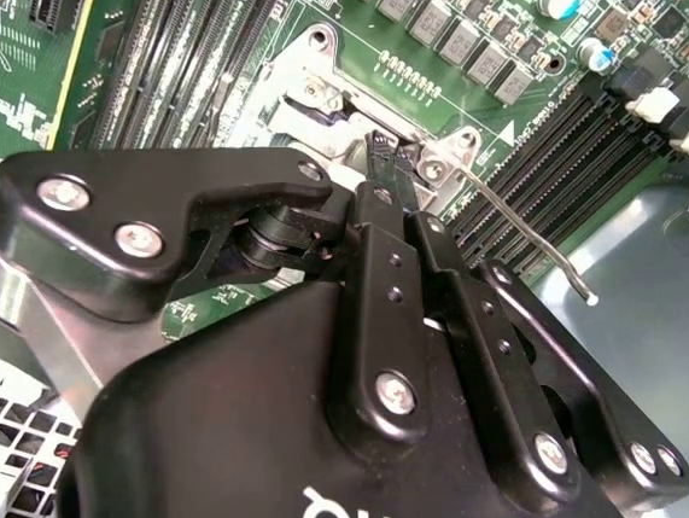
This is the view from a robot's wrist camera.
Question: If I drew a straight line from the spot at pixel (64, 298) to the spot at pixel (547, 231), how long would it be (centimetres)?
Answer: around 15.6 cm

Question: Of the spot at pixel (657, 162) and the spot at pixel (664, 30), which is a longer way from the camera?
Answer: the spot at pixel (657, 162)

Question: camera to the spot at pixel (547, 231) distance pls
I need it in centimetres.
Answer: around 17.4 cm

Question: how far is it the spot at pixel (664, 30) to the spot at pixel (436, 393)
I need it in centimetres.
Answer: around 12.6 cm

Question: What's the depth of the spot at pixel (467, 434) in this frame (centimetres)?
Answer: around 7.9 cm

